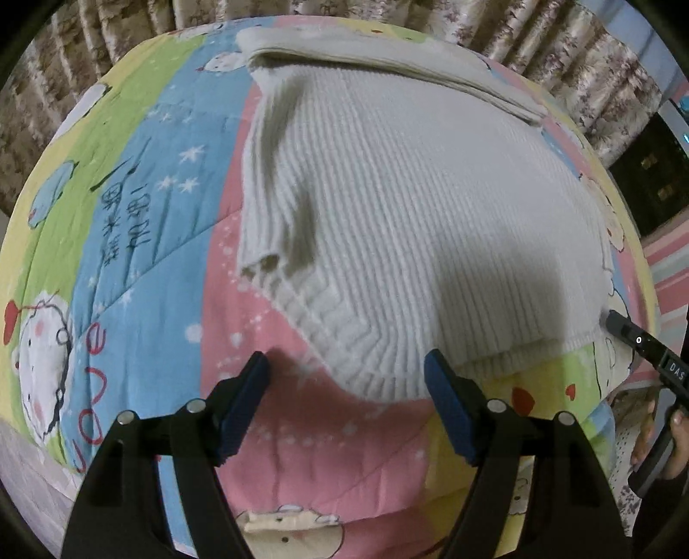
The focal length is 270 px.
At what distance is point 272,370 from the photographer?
117 millimetres

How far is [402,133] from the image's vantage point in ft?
0.61

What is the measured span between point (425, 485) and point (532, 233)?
0.20 meters

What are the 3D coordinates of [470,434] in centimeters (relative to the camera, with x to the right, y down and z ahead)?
(3.8, 4.6, 6.4)

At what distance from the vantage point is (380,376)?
121 mm

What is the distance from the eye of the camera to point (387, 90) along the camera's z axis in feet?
0.69

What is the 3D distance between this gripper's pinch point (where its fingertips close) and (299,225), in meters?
0.07

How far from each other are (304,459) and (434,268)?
120mm

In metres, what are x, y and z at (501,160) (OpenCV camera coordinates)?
(0.150, -0.118, 0.202)

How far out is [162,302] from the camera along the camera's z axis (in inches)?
4.68

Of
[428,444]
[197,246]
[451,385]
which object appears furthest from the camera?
[197,246]

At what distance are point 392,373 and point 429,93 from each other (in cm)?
28.5

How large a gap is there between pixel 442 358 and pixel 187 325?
0.401 feet

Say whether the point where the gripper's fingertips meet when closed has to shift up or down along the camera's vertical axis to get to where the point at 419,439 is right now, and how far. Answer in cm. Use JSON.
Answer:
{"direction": "down", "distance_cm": 4.5}

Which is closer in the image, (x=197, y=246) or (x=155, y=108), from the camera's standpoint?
(x=197, y=246)

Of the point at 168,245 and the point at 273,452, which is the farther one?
the point at 168,245

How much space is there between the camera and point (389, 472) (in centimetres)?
10.4

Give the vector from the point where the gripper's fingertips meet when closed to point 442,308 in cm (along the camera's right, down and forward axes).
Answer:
(5.3, -2.1, 0.4)

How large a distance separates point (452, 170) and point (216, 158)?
175 millimetres

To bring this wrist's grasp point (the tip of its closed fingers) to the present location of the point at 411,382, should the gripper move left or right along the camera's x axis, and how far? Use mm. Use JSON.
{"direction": "right", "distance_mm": 33}

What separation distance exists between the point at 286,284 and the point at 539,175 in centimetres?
28.3

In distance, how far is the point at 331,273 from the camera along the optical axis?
13.1 cm

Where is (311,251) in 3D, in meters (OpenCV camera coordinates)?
(-0.017, -0.016, 0.133)

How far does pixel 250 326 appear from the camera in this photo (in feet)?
0.40

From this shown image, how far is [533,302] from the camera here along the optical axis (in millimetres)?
146

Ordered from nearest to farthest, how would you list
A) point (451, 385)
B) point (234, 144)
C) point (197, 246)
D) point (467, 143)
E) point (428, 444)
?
1. point (451, 385)
2. point (428, 444)
3. point (197, 246)
4. point (234, 144)
5. point (467, 143)

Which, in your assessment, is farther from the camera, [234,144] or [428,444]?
[234,144]
